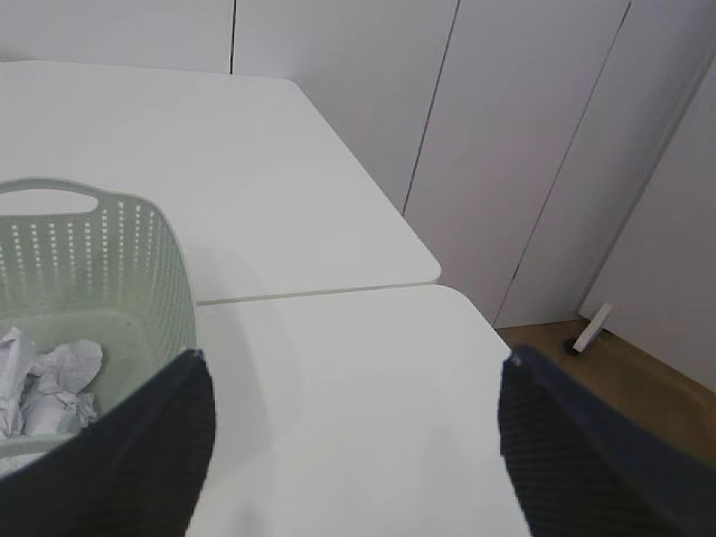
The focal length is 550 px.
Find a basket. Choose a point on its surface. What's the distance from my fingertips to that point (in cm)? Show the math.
Where the fingertips would meet: pixel (355, 362), depth ~ 12.1 cm
Basket: pixel (97, 274), depth ~ 40.0 cm
Ahead = object depth - fingertip depth = 40.0 - 12.1 = 27.9 cm
Right of the fingertips ~ -18.9 cm
Down from the fingertips ~ -0.5 cm
Total distance = sqrt(ahead**2 + right**2 + down**2) = sqrt(27.9**2 + (-18.9)**2 + (-0.5)**2) = 33.7 cm
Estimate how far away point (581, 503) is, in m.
0.08
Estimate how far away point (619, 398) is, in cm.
145.4
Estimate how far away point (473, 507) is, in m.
0.33
